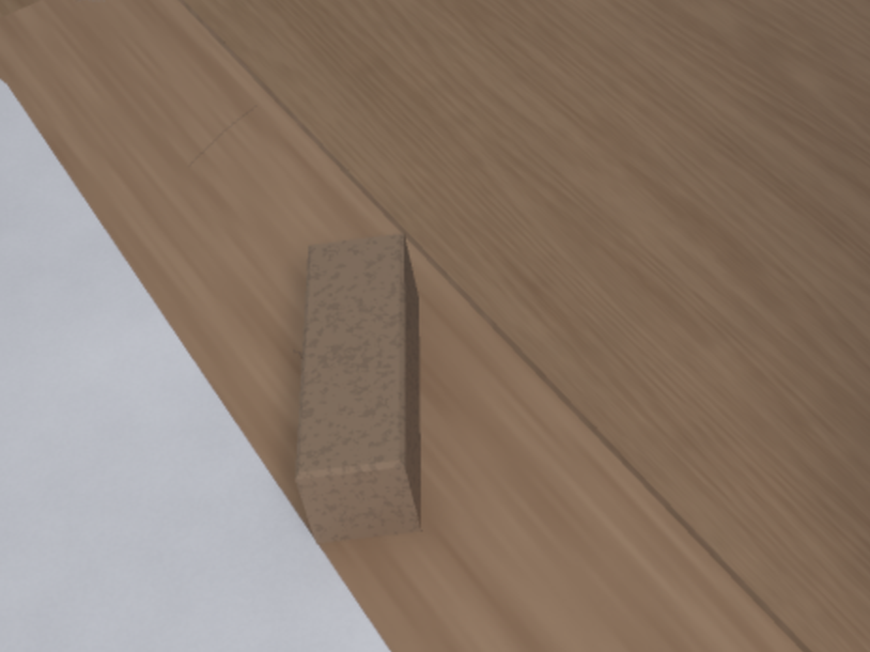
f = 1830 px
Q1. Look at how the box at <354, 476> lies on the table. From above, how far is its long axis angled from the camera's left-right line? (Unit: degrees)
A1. 89°

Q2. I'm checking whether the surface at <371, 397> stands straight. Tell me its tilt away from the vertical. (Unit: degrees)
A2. 90°

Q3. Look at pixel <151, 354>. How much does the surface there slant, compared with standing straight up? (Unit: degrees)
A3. 90°

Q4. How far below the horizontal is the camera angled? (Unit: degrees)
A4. 44°

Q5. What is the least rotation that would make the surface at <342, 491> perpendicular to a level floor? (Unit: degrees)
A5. 0°

